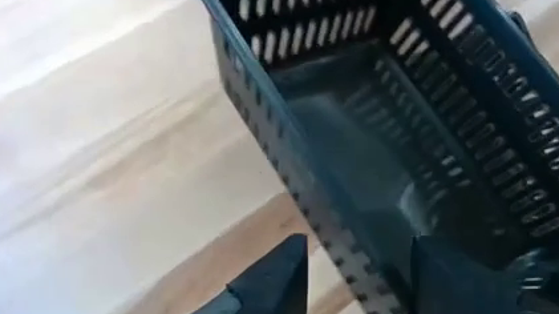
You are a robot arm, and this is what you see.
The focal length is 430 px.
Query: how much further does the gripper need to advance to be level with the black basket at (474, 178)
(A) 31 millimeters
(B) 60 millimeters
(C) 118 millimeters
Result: (C) 118 millimeters
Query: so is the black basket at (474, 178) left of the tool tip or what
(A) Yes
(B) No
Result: (B) No
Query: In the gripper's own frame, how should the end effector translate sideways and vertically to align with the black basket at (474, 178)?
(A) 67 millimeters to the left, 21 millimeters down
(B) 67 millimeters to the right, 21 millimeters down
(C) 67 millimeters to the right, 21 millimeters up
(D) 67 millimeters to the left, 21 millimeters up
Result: (B) 67 millimeters to the right, 21 millimeters down
